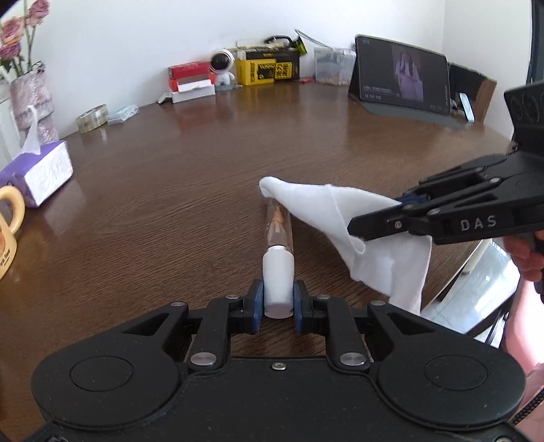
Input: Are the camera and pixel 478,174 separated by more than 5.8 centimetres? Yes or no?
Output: yes
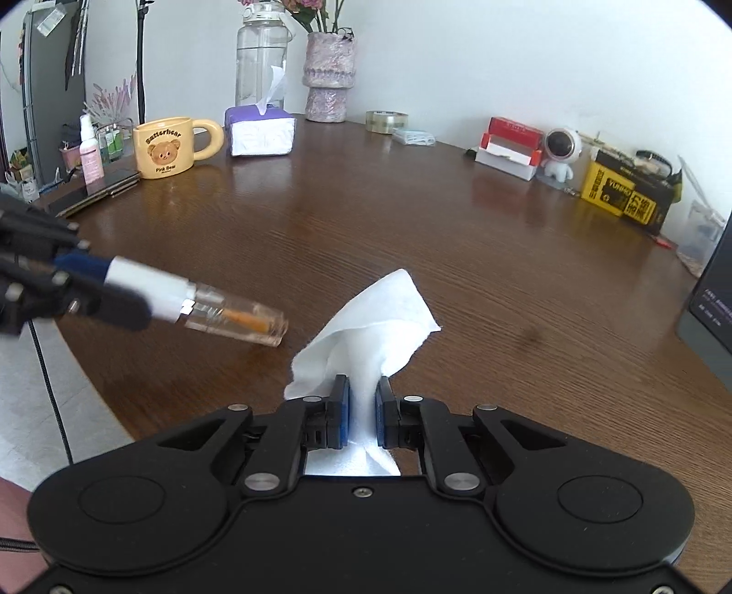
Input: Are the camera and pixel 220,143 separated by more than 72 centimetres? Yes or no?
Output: no
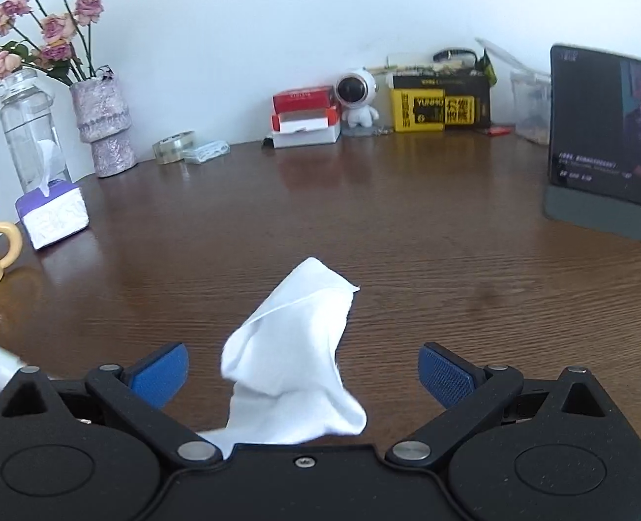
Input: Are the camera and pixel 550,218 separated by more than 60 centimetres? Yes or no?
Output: no
